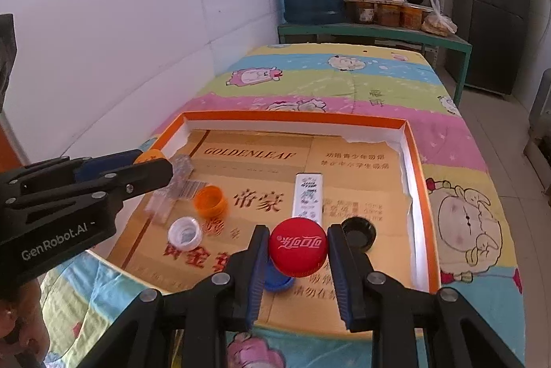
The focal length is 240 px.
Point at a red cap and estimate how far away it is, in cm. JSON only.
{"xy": [298, 241], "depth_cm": 11.4}
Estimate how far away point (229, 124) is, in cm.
31.3
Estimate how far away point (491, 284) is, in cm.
14.2
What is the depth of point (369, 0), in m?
0.786
